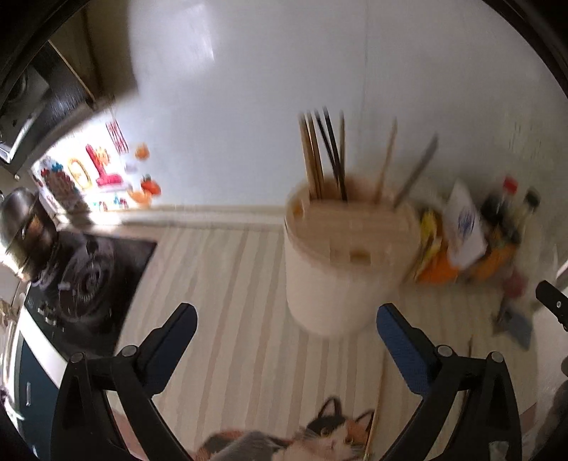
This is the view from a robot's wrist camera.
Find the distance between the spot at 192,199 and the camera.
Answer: The camera is 40.1 cm from the spot at 192,199.
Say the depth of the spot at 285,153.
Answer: About 31.4 cm from the camera.
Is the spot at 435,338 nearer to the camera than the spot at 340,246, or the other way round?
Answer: the spot at 340,246
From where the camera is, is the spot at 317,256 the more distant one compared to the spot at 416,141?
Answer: Nope
